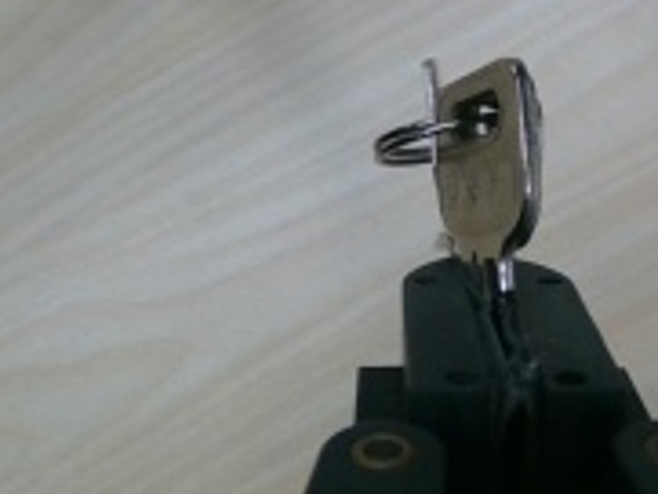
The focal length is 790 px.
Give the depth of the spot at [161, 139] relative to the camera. 25.8 cm
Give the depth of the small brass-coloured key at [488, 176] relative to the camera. 10.4 cm
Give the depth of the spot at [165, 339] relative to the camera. 25.1 cm
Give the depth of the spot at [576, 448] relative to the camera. 7.7 cm
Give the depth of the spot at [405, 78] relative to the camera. 24.9 cm
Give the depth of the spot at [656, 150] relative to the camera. 23.6 cm
